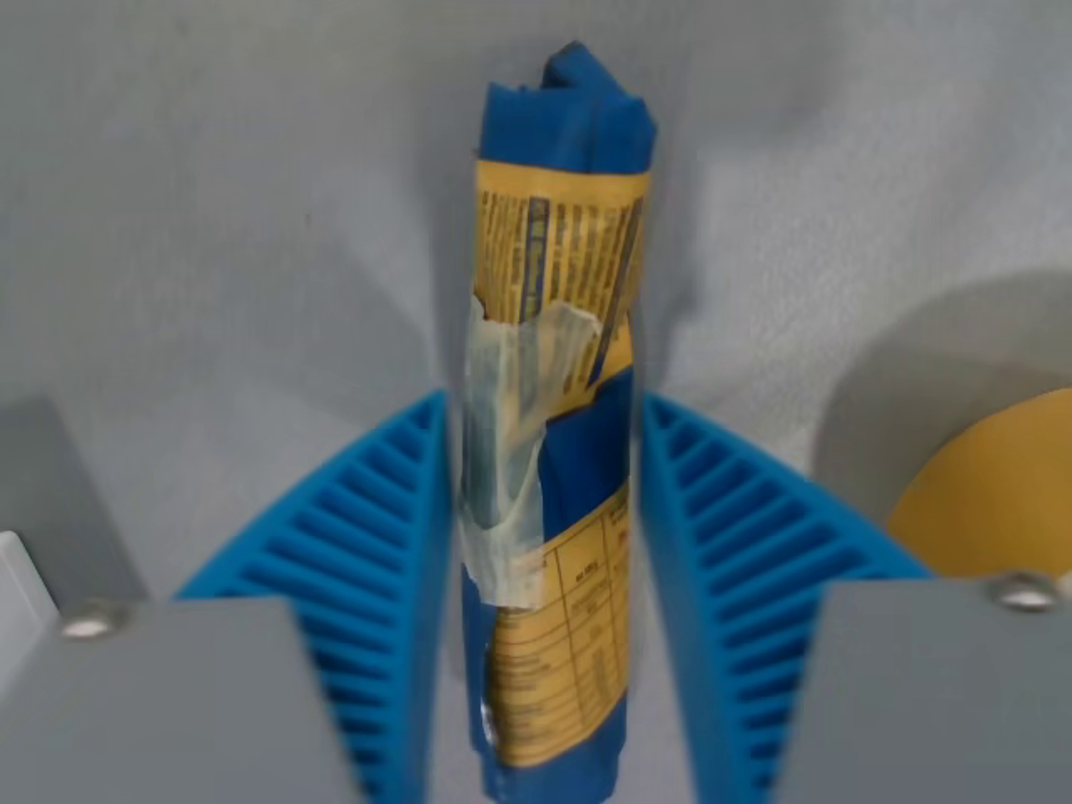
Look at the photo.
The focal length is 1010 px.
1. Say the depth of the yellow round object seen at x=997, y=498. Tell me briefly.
Depth: 8 inches.
